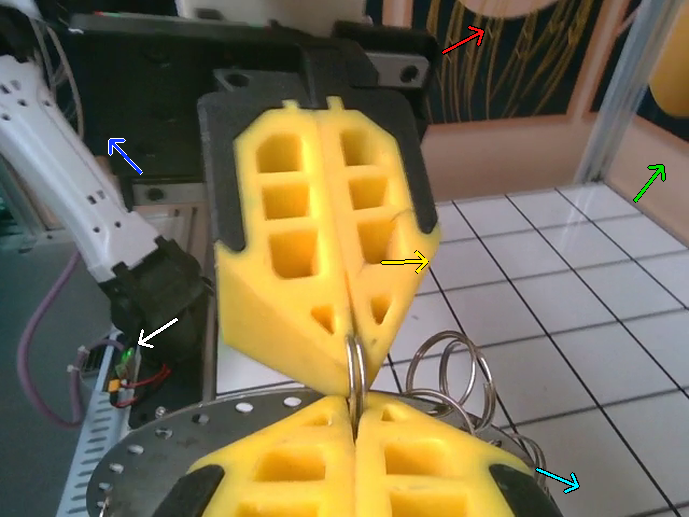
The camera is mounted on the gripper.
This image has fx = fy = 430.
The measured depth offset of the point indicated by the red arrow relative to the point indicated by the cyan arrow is 26.4 centimeters.
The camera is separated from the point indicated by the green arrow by 71.4 centimeters.
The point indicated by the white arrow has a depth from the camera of 44.4 centimeters.
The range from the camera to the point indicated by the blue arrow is 11.4 centimeters.
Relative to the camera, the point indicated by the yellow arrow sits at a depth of 9.6 centimeters.
